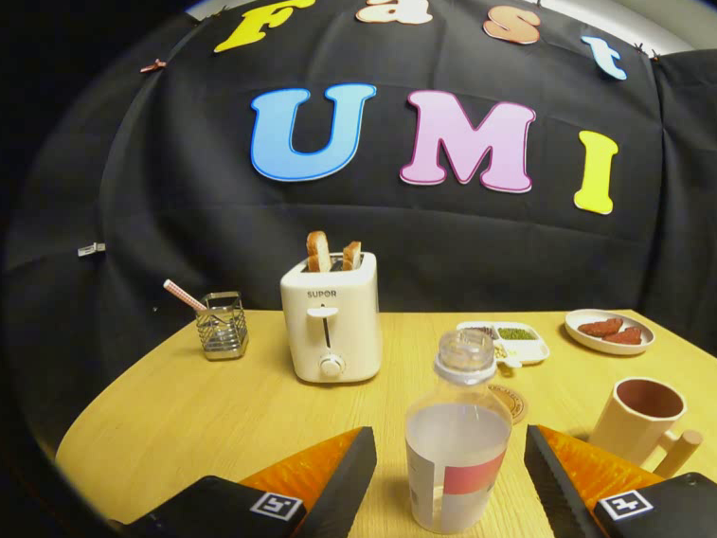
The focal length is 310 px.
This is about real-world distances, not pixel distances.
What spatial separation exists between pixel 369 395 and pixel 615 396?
0.956ft

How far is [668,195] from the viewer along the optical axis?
2.187ft

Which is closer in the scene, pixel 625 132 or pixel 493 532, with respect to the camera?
pixel 493 532

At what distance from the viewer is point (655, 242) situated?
2.381ft

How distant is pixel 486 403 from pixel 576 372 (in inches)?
14.39

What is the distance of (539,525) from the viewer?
0.13m

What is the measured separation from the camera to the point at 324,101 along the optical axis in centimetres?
67.3

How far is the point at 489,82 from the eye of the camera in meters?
0.65

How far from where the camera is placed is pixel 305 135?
690mm

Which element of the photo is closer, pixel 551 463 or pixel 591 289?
pixel 551 463

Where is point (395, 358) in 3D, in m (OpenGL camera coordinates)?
(0.054, -0.162, -0.472)

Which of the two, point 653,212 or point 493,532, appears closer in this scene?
point 493,532

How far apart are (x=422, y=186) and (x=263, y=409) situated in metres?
0.62

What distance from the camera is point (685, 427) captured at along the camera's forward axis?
0.17 m

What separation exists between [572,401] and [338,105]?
83.9 cm

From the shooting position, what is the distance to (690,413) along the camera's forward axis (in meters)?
0.18

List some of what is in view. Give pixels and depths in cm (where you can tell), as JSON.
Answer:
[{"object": "cup", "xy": [643, 418], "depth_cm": 13.1}, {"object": "white toaster", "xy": [331, 326], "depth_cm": 38.3}, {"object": "counter", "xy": [203, 416], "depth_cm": 32.9}, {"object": "coaster", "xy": [510, 401]}, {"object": "bottle", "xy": [457, 454], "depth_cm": 12.3}]

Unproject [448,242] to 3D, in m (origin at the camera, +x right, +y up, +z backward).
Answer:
(0.216, 0.078, -0.734)
